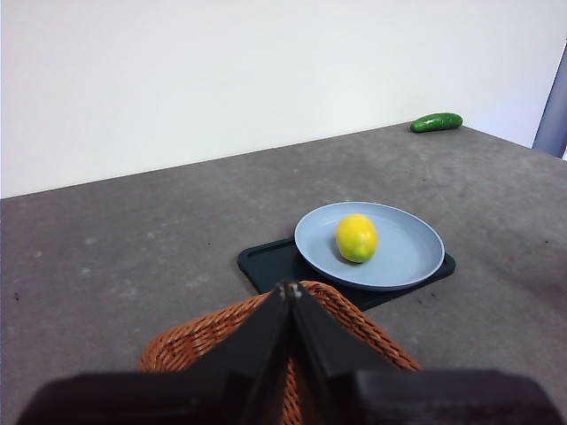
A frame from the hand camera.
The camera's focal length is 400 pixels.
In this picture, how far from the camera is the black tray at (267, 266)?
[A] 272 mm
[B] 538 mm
B

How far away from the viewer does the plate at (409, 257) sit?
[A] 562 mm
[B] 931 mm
A

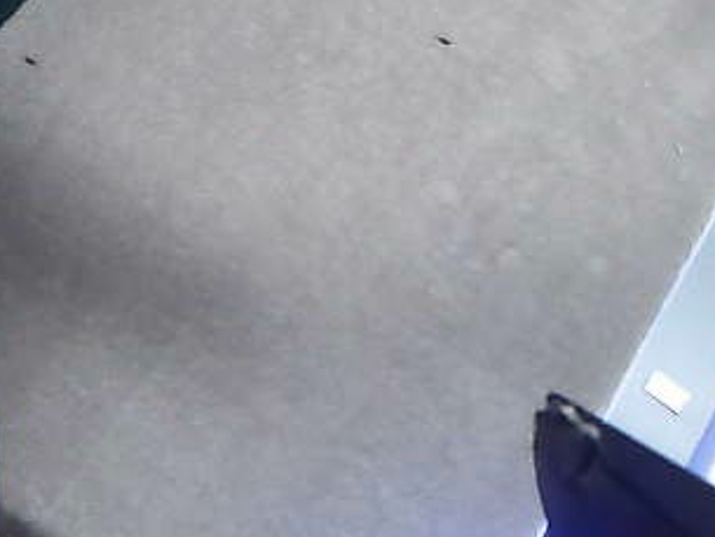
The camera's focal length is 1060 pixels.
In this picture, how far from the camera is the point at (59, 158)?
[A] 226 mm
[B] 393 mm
B

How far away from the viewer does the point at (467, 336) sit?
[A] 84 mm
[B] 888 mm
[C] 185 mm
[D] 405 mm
D

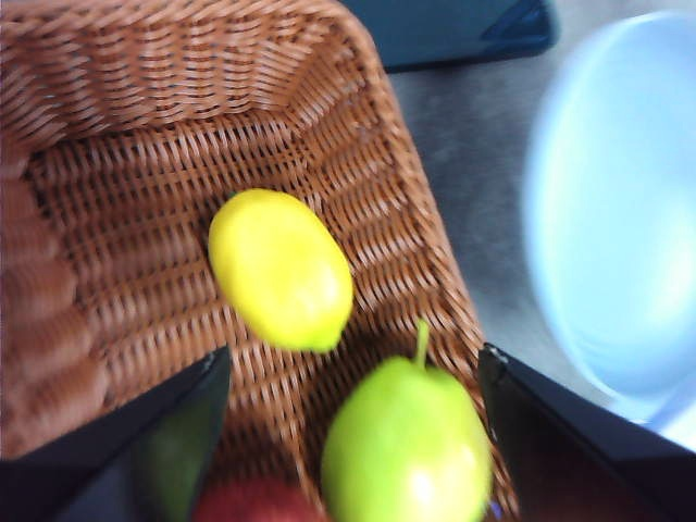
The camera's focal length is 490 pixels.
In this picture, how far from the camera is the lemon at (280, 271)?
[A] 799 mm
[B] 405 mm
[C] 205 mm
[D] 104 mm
C

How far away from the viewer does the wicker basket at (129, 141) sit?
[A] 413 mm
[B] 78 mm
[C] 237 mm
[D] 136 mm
C

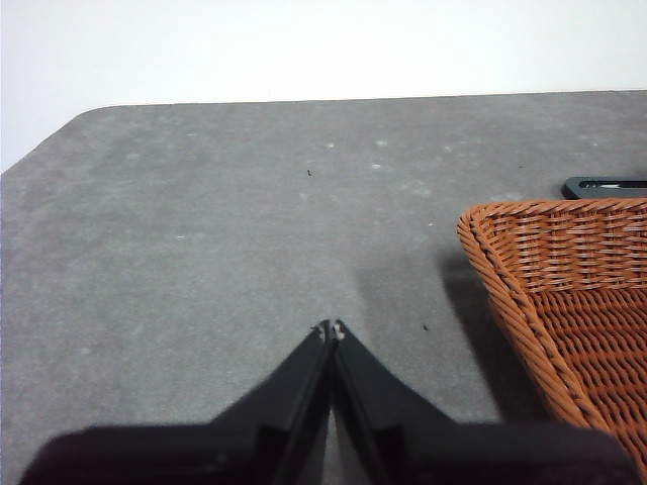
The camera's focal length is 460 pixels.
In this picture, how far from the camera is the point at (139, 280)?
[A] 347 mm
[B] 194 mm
A

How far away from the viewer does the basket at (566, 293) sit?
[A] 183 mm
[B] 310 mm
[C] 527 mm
B

